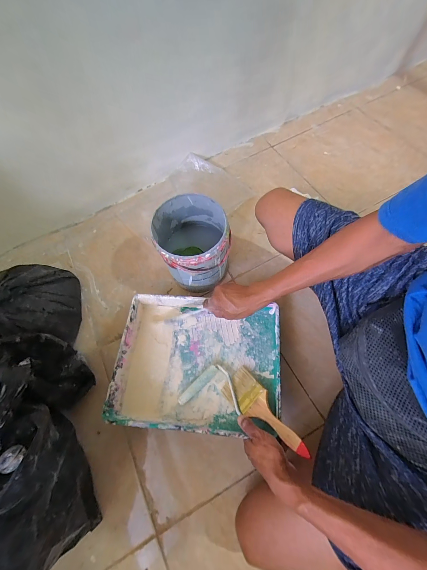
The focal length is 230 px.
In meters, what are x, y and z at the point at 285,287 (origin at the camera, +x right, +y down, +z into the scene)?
(0.121, 0.004, 0.393)

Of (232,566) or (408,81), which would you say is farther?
(408,81)

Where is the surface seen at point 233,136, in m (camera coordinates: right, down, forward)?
(0.071, -0.531, 0.839)

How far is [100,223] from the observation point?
73.8cm

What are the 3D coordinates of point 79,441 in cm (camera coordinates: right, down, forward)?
(-28.9, 33.7, 50.5)

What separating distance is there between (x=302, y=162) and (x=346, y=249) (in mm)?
608

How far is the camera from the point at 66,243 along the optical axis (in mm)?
717

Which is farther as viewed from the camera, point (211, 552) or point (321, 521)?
point (211, 552)

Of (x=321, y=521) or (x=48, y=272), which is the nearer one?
(x=321, y=521)

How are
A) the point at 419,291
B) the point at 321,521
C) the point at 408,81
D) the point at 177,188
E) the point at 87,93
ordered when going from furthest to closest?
the point at 408,81, the point at 177,188, the point at 87,93, the point at 419,291, the point at 321,521

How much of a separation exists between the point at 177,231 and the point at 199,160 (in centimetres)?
30.8

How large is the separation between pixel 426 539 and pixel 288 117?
3.575 feet

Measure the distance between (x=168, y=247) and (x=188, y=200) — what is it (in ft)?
0.46

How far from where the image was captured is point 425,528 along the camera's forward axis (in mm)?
278

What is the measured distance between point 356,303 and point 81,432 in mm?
618

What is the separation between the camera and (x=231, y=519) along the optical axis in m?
0.45

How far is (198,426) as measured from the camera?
458 millimetres

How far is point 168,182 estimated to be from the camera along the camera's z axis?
2.512 ft

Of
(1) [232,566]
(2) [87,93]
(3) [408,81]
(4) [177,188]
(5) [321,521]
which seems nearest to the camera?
(5) [321,521]

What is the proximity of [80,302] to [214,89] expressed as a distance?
2.216ft

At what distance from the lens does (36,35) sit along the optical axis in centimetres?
40.0

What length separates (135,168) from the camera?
0.71 meters

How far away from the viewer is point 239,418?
1.397 feet
